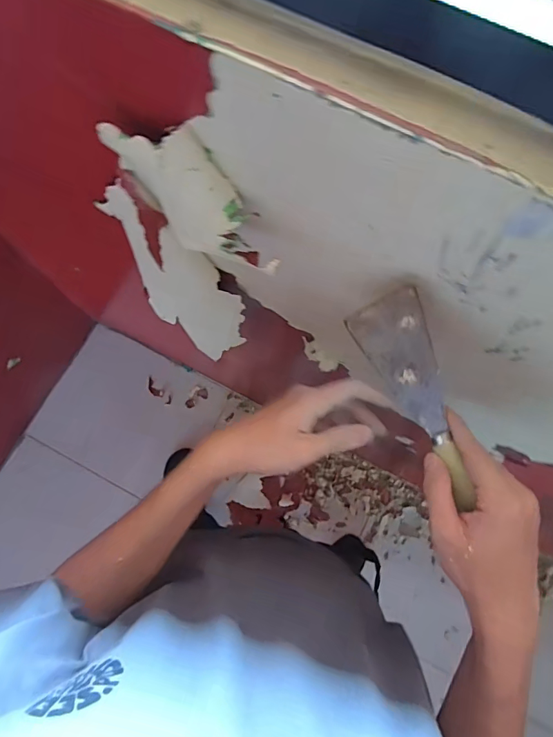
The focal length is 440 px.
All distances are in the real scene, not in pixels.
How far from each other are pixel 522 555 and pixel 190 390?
1.347 m

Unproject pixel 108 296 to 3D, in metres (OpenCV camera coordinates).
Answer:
(-0.632, -0.273, 1.664)

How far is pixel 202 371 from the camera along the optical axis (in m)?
1.581

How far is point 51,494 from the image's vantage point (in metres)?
1.539

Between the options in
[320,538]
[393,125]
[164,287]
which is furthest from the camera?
[320,538]

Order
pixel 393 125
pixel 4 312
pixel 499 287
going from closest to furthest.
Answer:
pixel 393 125 → pixel 499 287 → pixel 4 312

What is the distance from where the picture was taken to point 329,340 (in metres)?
0.619

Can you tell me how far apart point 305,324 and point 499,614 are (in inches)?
15.56

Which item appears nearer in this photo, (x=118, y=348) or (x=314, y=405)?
(x=314, y=405)

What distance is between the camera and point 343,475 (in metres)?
1.496

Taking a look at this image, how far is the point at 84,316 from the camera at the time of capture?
5.206 feet

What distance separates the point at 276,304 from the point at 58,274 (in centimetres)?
121.8

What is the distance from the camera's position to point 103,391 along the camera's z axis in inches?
60.87

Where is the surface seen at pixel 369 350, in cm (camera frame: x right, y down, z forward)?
(8.0, -1.6, 38.1)

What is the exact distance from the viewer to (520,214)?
0.793 feet

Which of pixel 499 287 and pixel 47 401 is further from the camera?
pixel 47 401

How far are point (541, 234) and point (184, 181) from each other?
0.251m

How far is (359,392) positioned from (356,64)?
236 mm

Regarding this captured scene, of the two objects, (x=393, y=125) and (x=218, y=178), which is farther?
(x=218, y=178)

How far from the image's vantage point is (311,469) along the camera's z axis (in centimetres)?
149.6

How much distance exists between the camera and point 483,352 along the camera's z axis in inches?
16.27

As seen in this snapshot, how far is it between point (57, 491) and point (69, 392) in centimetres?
35.0

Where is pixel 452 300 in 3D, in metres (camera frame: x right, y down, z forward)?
(0.143, -0.055, 0.359)
